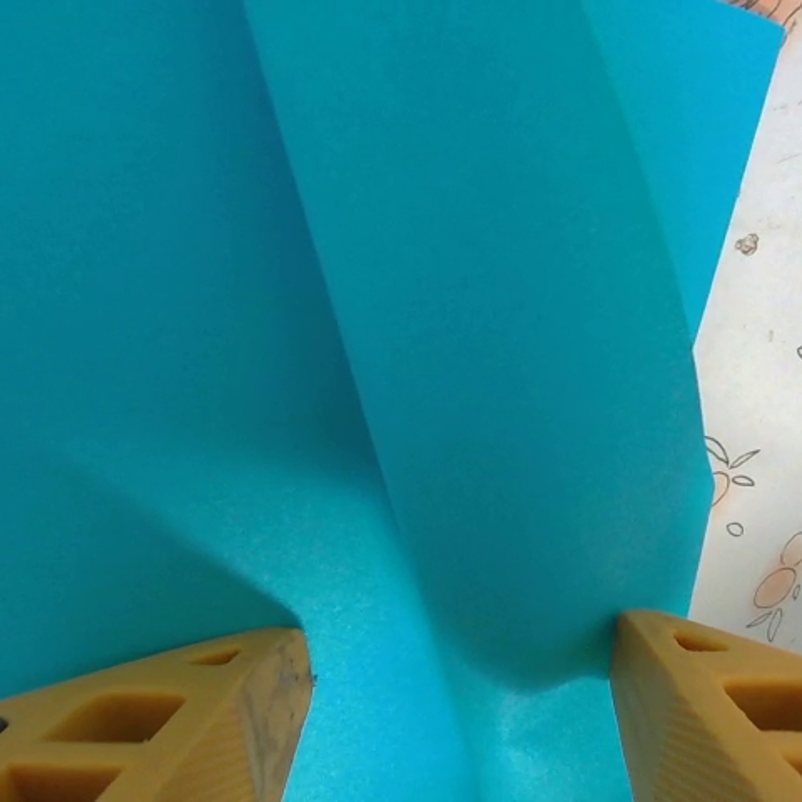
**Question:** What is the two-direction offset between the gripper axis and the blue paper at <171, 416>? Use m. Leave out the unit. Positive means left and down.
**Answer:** [0.030, -0.040]

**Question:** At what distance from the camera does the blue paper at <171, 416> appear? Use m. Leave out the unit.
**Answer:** 0.070

